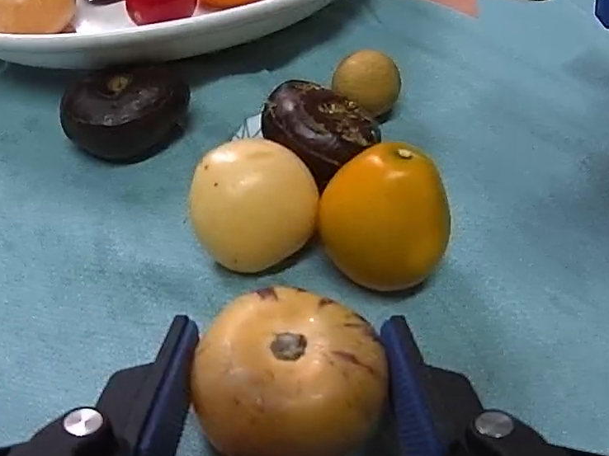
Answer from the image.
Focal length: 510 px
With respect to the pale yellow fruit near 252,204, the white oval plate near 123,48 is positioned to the left in the frame.
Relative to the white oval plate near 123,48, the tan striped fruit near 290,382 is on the right in the image.
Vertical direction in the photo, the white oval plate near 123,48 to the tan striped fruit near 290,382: down.
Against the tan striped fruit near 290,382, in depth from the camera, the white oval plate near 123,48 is farther.
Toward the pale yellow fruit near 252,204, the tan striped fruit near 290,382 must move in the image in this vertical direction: up.
